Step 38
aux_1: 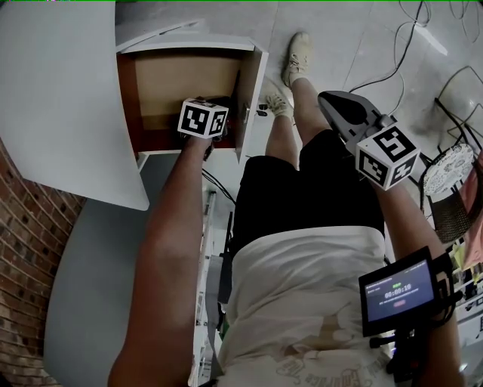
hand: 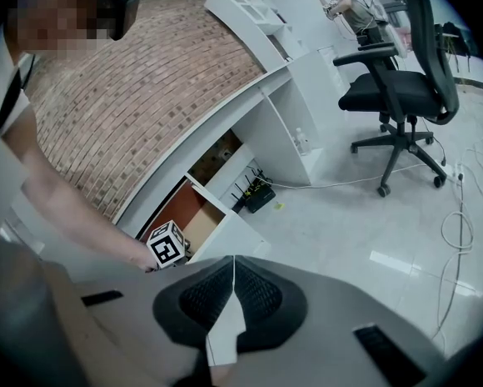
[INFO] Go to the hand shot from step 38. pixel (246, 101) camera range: 476 millimeters.
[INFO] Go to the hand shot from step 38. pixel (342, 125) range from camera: 1020 millimeters.
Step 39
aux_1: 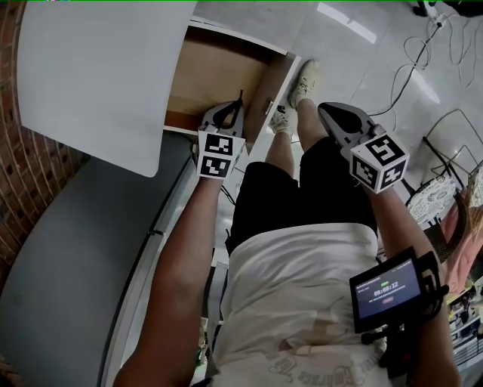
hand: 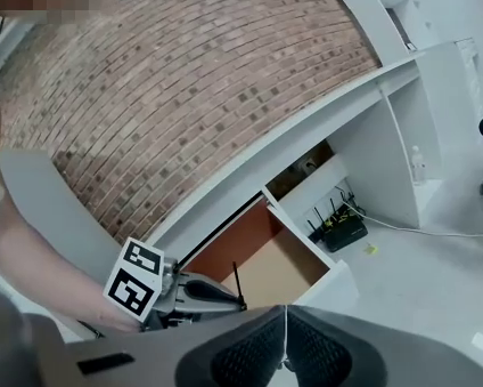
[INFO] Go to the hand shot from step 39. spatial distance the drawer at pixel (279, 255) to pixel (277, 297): 117 millimeters.
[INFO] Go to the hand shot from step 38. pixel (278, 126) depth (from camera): 639 millimeters.
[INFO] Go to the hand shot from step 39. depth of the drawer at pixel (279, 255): 439 millimeters.
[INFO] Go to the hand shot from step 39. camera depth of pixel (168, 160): 902 millimeters.
